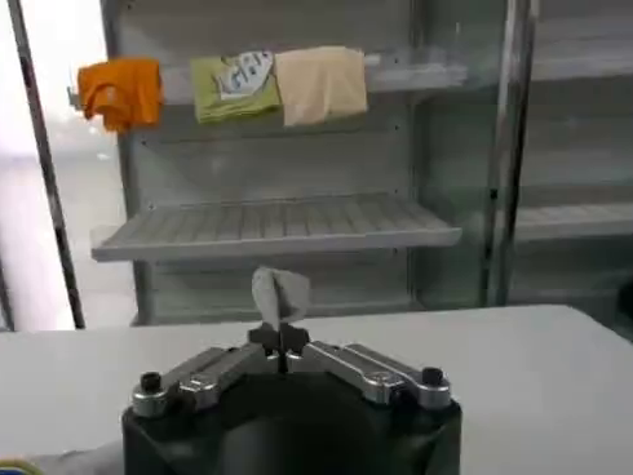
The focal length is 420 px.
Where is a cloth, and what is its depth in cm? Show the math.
Location: (321, 72)
Edge pixels: (280, 90), (364, 78)
Size in pixels = √((364 - 280)² + (90 - 78)²) = 85 px
True size ≈ 18.6 cm
Distance from the camera = focal length · true size / size in pixels = 420 · 18.6 / 85 = 91.9 cm
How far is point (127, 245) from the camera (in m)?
1.034
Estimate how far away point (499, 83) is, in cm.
82.3
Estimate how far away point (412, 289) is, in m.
1.404
